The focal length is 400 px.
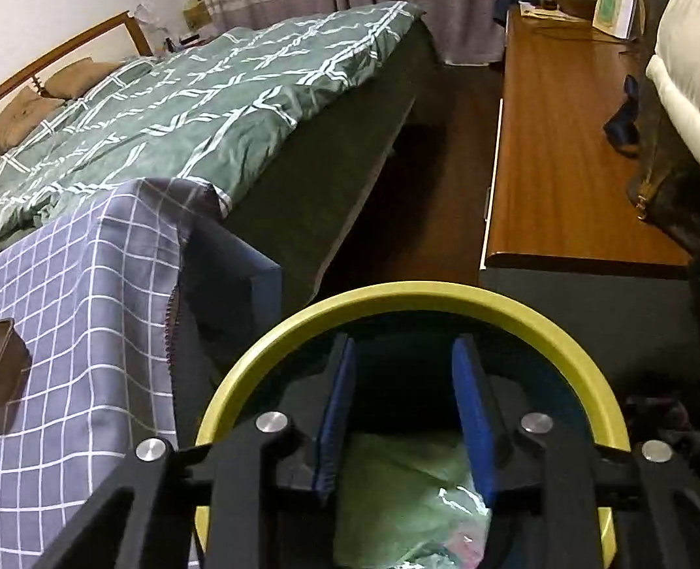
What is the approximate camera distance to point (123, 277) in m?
0.261

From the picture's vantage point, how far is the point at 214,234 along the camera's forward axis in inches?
14.78

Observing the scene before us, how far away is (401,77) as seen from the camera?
4.537 ft

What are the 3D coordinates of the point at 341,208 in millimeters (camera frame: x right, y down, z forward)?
(-24, -204, 1077)

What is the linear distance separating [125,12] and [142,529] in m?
3.332

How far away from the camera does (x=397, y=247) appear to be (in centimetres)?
137.2

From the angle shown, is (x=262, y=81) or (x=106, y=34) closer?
(x=262, y=81)

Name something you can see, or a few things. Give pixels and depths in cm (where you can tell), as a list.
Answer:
- green plastic bag (407, 507)
- wooden desk (563, 161): 51.3 cm
- yellow-rimmed blue bin (407, 298): 25.5 cm

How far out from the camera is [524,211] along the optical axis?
46.2 centimetres

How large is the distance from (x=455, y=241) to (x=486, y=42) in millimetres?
1709

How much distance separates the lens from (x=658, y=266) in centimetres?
35.2

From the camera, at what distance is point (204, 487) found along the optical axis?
69mm

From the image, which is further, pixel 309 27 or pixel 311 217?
pixel 309 27

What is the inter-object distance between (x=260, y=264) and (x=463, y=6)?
2.485 m

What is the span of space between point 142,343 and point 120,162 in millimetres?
905

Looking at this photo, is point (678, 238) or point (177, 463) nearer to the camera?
point (177, 463)

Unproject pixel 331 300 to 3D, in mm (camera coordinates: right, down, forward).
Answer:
(-12, 11, 262)

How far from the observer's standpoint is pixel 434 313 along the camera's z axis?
0.838 feet
